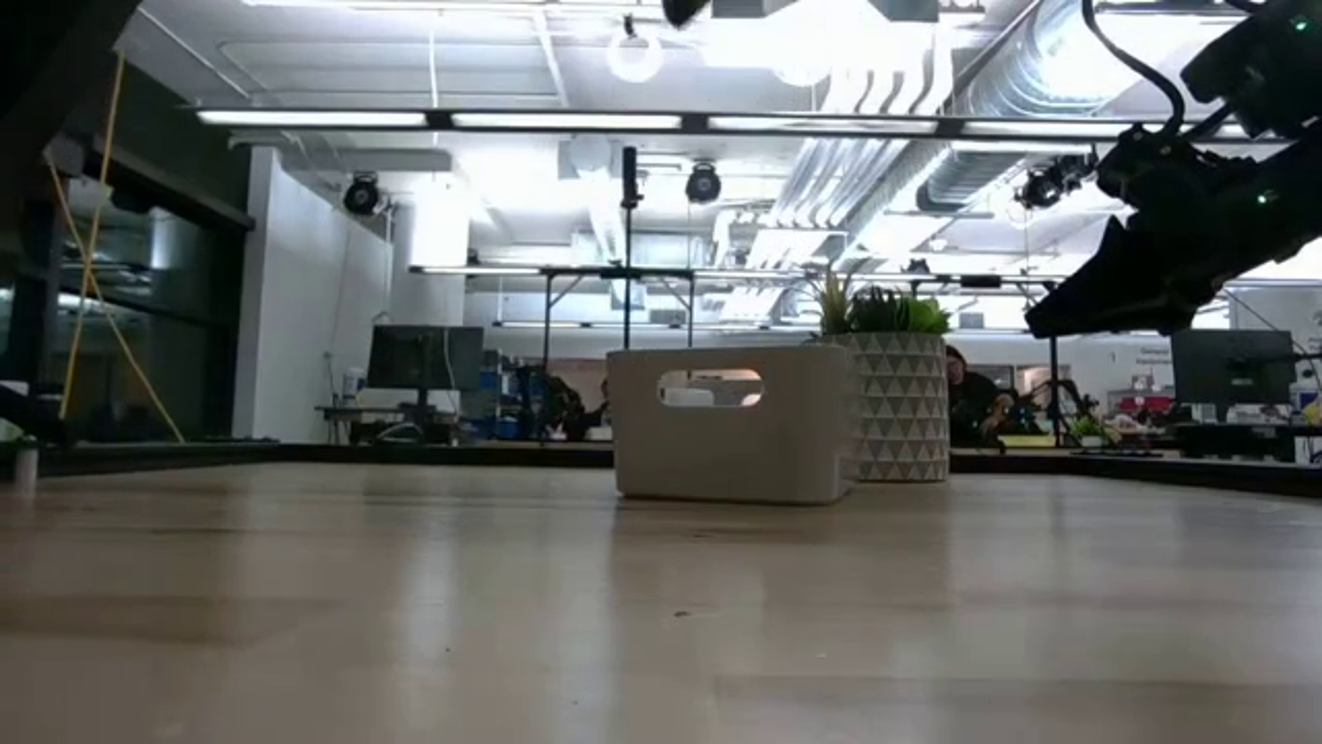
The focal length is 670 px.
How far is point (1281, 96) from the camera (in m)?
0.384
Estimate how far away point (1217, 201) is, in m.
0.400
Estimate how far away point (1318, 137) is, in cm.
38.2
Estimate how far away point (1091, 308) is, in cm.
42.5
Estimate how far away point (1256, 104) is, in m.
0.394
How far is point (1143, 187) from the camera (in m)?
0.364
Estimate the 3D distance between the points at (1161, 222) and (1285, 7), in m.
0.154
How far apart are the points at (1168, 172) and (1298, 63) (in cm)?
11.0
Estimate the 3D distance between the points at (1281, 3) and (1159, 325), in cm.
19.3
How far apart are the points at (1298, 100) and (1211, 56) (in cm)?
5.3
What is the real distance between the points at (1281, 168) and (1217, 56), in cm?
7.7
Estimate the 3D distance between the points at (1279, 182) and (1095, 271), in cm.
9.9
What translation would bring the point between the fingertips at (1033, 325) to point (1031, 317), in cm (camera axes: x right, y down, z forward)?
-1.0, -0.4, -1.6
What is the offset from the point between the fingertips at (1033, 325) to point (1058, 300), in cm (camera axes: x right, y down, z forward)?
0.1, -1.4, -2.8
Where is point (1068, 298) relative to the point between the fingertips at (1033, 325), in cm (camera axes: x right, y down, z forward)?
0.5, -1.5, -3.2
